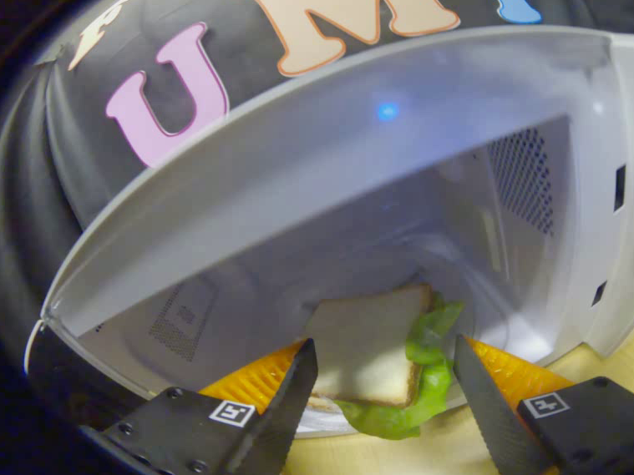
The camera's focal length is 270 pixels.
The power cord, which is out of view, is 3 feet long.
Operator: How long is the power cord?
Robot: 3 feet
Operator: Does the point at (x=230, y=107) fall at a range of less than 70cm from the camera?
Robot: yes
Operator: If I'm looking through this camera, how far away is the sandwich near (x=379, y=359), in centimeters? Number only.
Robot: 16.6
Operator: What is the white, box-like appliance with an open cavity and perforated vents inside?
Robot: A microwave
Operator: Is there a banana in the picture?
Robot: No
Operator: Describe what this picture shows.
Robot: A gripper with orange ridged fingers is holding or reaching for a sandwich with lettuce at the opening of a white microwave, with colorful letters on a dark backdrop behind it.
